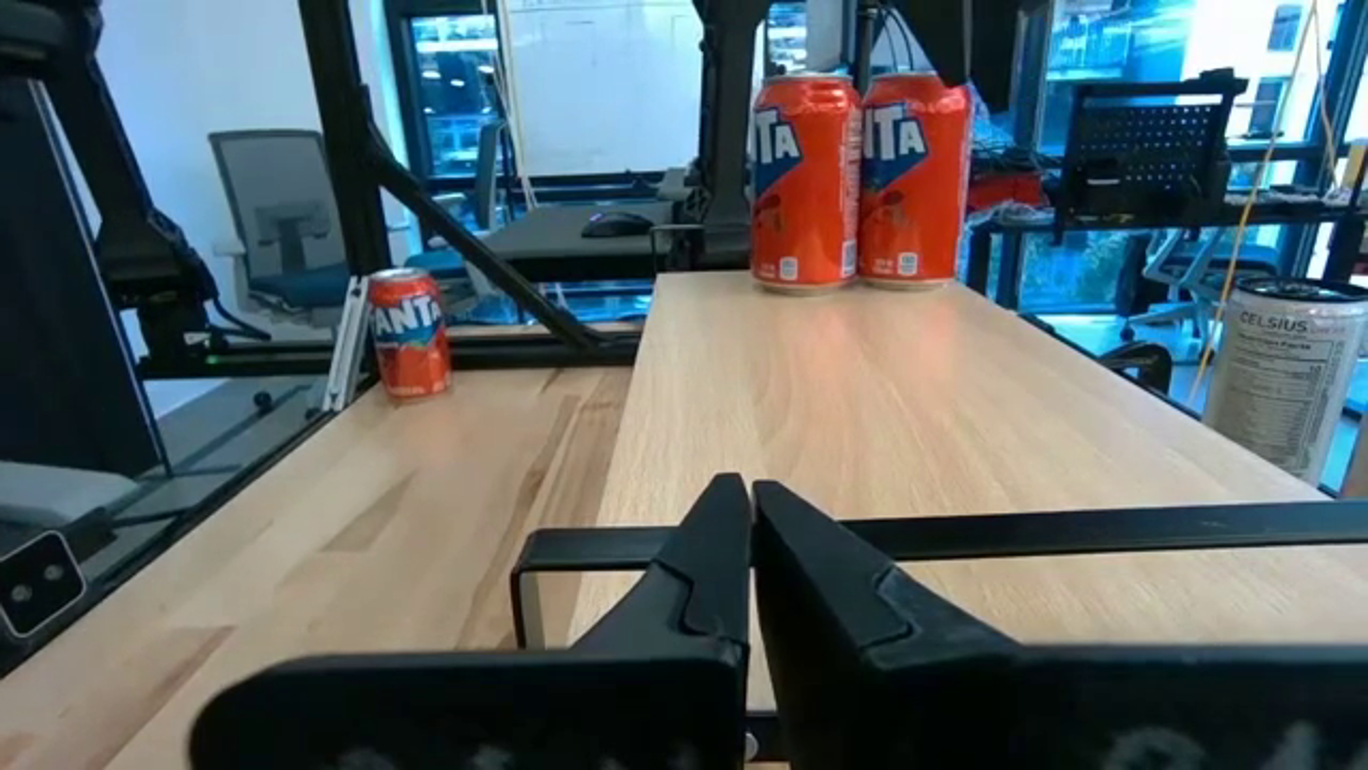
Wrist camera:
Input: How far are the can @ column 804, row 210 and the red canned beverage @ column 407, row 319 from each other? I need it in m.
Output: As the crow flies, the can @ column 804, row 210 to the red canned beverage @ column 407, row 319 is 0.438 m.
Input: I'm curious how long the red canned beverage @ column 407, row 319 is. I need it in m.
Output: The physical length of the red canned beverage @ column 407, row 319 comes to roughly 0.129 m.
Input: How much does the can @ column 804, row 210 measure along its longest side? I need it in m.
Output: The estimate for the length of the can @ column 804, row 210 is 0.123 m.
